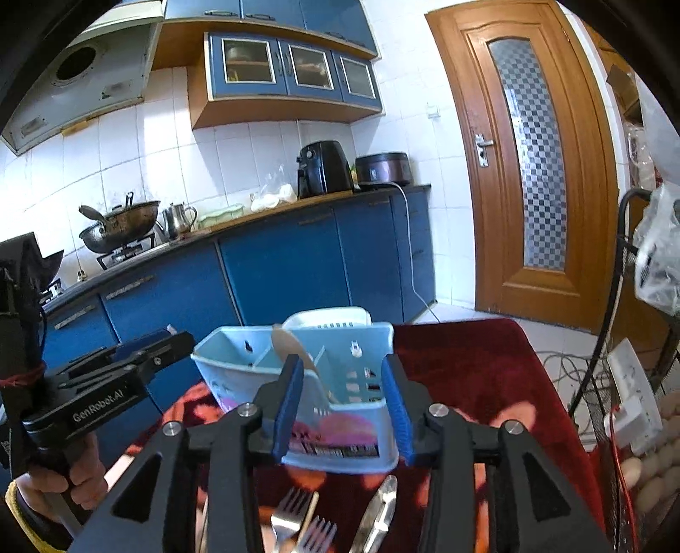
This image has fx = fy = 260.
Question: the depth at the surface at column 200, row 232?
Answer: Its depth is about 63.9 cm.

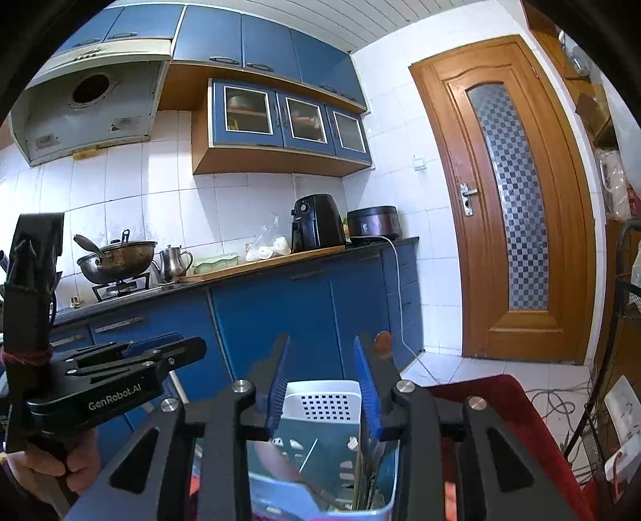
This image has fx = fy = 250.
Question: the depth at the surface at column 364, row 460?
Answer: Its depth is about 13.9 cm.

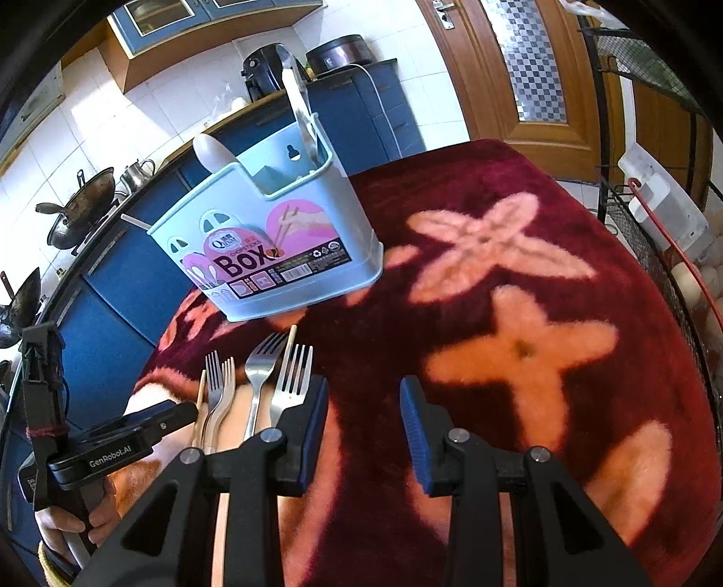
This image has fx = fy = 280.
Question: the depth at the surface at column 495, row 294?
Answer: Its depth is about 16.6 cm.

